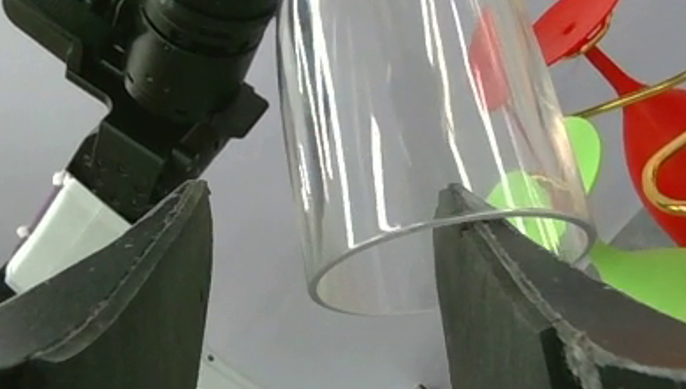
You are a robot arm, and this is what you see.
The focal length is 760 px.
Query: Figure out whether the point at (437, 206) or the point at (554, 301) is nearer the camera.
Result: point at (554, 301)
Query: Please compute the straight-line distance between the point at (224, 41) and the point at (431, 36). [m] Round it. Digits only.
Result: 0.18
Query: Measure how much further back the point at (224, 41) is relative to the point at (431, 36). [m] Round it. Digits only.
Result: 0.17
Query: Is the distance from the camera to the point at (305, 48) smaller than the distance from the camera to the point at (94, 132)? Return a boolean.
Result: true
Query: Quick check: how far is the point at (437, 206) from the point at (94, 132) (m)? Round it. Digits only.
Result: 0.29
Query: is the point at (354, 206) further away than 0.1 m from cam
Return a boolean.
Result: true
